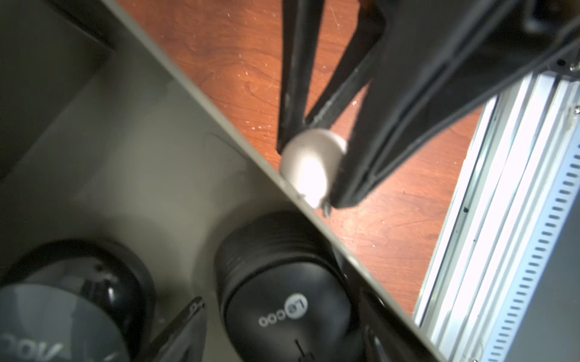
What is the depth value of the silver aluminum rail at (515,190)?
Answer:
Around 271 millimeters.
